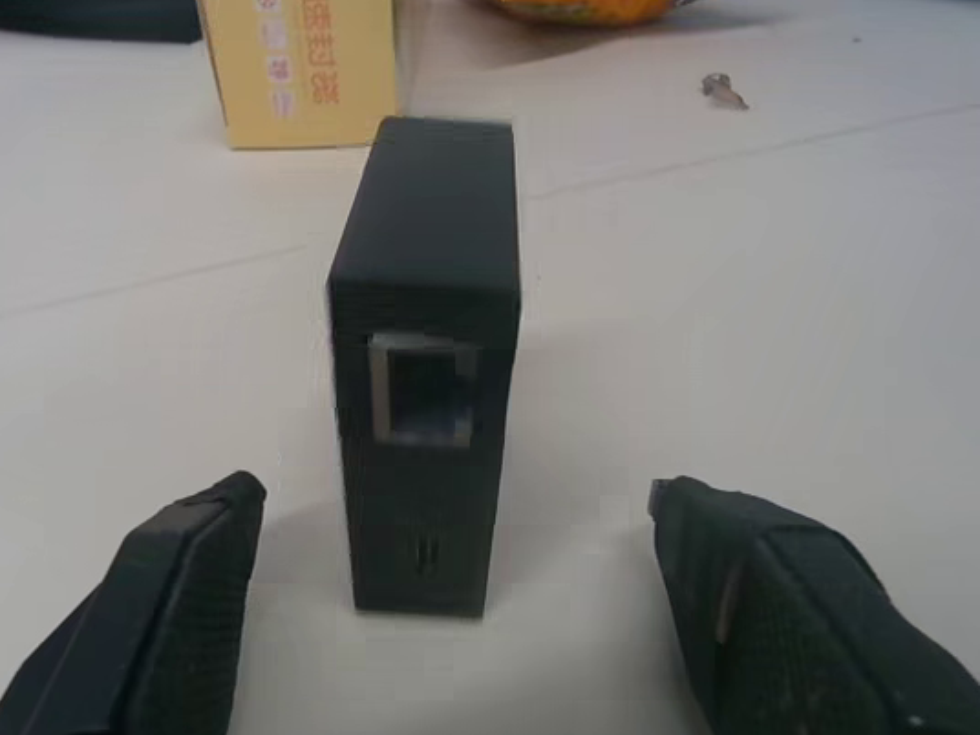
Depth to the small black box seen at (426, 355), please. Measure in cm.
Looks like 7.3 centimeters.

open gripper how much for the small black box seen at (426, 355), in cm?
I'd say 1.8 centimeters.

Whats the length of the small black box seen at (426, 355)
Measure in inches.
Estimated 2.7 inches.

